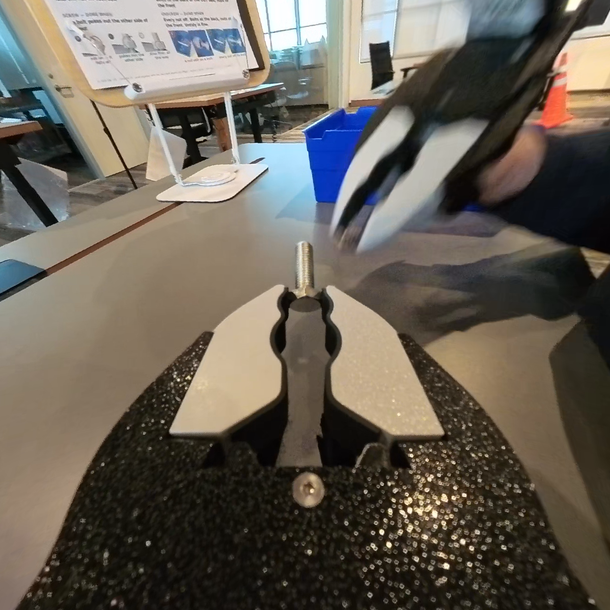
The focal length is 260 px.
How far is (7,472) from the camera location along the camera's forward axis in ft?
0.54

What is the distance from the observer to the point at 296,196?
1.556ft

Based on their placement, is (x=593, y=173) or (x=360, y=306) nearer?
(x=360, y=306)

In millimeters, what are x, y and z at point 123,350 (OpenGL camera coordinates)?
(-161, -41, -232)

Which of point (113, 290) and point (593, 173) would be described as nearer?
point (593, 173)

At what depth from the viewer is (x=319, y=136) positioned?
42.5cm

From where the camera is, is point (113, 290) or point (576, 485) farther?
point (113, 290)

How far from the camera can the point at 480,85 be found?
0.16 m

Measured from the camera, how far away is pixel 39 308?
0.948 feet

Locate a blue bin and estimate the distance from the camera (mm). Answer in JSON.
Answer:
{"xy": [331, 157], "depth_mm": 379}

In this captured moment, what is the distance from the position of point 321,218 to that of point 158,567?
0.40 m

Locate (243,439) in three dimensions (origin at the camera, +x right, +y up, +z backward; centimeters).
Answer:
(-1.5, -3.4, -6.5)

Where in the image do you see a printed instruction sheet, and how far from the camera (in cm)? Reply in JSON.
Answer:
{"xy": [155, 38], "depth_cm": 41.0}

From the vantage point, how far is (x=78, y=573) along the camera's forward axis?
0.04 meters

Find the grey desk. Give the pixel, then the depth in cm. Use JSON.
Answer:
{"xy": [128, 299], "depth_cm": 28.8}

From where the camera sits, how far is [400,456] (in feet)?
0.20

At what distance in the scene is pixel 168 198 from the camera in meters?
0.51

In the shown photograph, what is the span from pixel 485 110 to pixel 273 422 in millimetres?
198

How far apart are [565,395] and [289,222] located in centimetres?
34.9

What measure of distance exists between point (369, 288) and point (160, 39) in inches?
20.17
